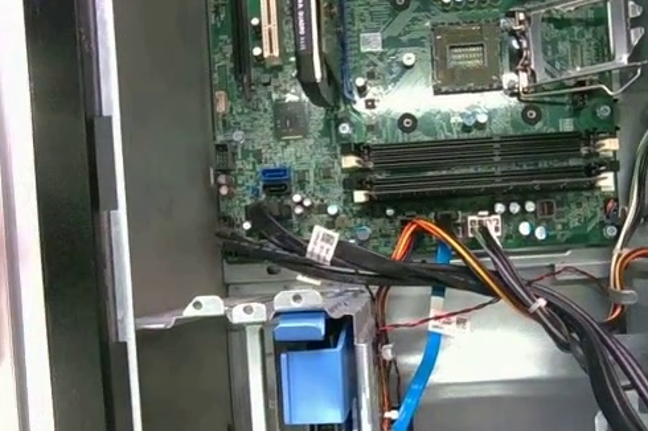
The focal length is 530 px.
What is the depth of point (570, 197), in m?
0.32
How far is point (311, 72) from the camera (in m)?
0.26
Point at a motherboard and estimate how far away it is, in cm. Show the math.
Location: (381, 101)
Edges: (213, 98), (612, 98)
Size in pixels = 612 - 213 = 399 px
Real size: about 24.2 cm
Depth = focal length * real size / size in pixels = 530 * 24.2 / 399 = 32.1 cm
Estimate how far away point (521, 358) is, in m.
0.34
